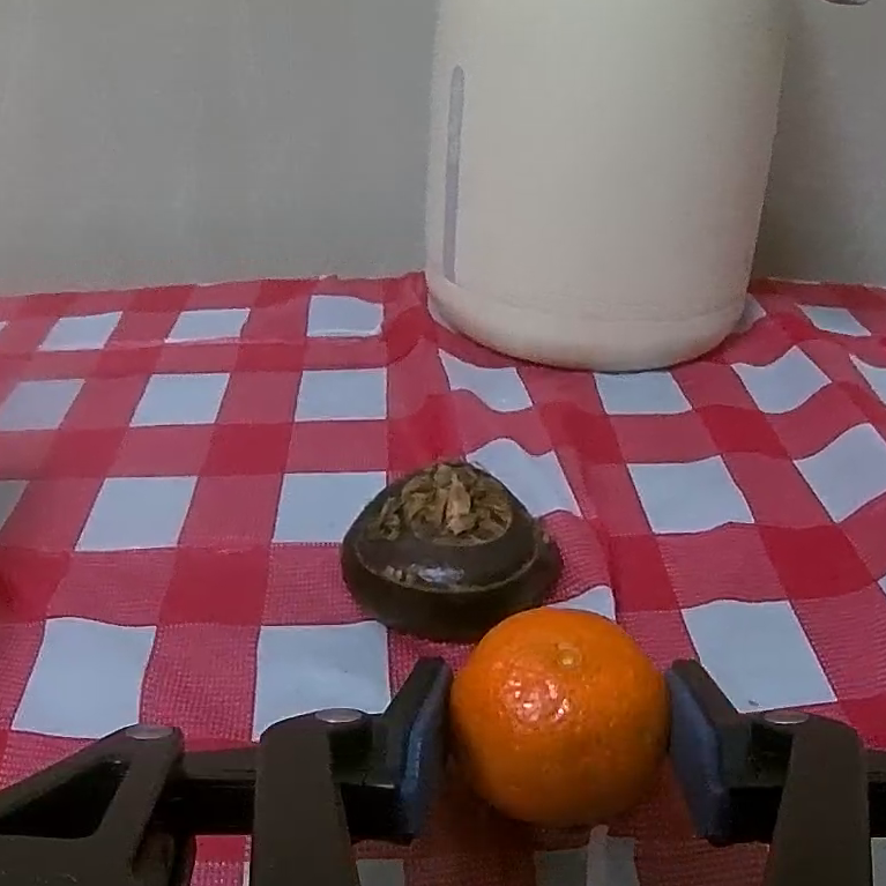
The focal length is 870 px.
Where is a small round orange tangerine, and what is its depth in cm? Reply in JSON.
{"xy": [561, 731], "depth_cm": 11.8}
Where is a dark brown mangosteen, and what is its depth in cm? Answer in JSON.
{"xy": [452, 563], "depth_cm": 17.9}
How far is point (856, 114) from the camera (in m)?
0.387
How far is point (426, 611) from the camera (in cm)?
17.9
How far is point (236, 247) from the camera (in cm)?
37.4
